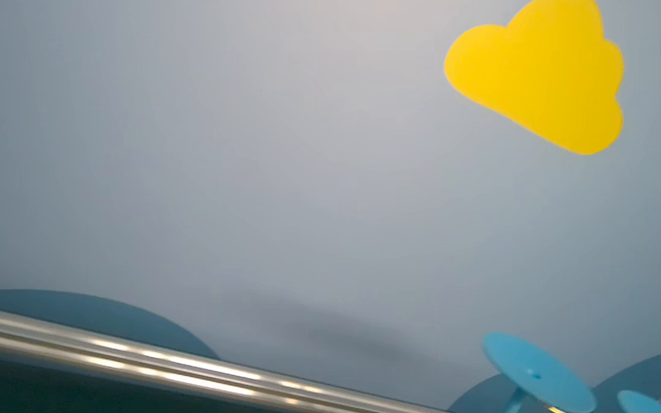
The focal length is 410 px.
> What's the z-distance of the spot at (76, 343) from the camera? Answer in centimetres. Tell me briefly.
43.7cm.
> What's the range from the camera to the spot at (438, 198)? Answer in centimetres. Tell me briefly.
Maybe 51.8cm.
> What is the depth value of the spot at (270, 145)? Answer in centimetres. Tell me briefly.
Approximately 44.1cm.
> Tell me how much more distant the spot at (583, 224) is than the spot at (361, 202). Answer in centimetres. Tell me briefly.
9.4cm more distance.
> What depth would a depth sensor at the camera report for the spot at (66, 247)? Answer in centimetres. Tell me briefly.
Roughly 42.5cm from the viewpoint.
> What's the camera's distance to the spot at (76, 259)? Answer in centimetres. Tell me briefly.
Approximately 43.4cm.
